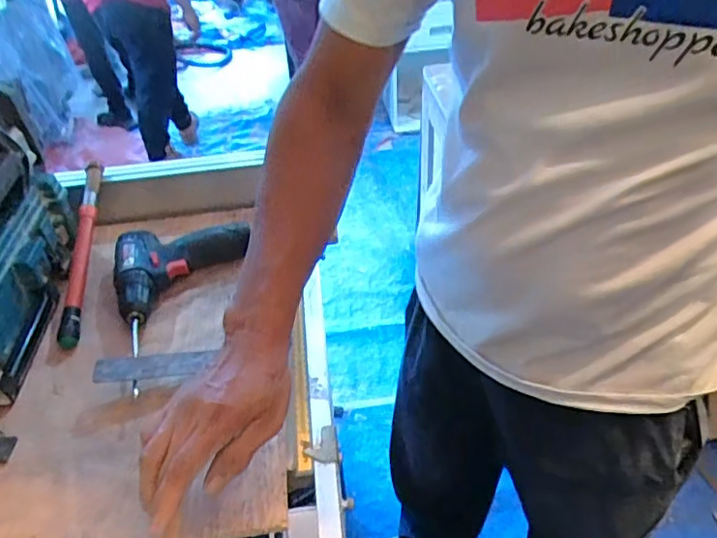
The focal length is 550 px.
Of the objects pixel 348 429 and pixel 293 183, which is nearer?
pixel 293 183

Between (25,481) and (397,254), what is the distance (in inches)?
64.82

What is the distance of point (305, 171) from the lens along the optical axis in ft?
1.746

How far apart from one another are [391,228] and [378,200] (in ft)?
0.734

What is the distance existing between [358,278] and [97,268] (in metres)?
1.262

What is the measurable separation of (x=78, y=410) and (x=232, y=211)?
383 mm

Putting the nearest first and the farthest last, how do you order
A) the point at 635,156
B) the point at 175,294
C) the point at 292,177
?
the point at 635,156
the point at 292,177
the point at 175,294

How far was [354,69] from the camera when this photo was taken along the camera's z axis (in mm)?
524

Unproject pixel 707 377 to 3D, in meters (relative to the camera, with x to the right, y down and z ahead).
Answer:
(0.343, 0.107, 0.544)

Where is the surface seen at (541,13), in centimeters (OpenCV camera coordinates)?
(13.0, -18.3, 39.4)

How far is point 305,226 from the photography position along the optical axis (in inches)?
21.26

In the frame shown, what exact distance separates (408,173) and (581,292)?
2.085 m

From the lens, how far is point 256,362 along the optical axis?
18.68 inches

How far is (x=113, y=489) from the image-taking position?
536 millimetres

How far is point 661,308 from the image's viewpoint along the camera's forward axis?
0.503 m

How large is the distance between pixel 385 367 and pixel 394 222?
757mm

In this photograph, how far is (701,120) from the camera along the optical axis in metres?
0.384

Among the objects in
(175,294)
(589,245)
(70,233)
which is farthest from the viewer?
(70,233)

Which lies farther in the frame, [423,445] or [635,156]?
[423,445]

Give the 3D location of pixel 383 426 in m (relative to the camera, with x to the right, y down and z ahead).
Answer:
(0.070, 0.439, 1.543)

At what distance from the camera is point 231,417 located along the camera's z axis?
43.7 cm

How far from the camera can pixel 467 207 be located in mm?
536

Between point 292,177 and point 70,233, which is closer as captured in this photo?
point 292,177
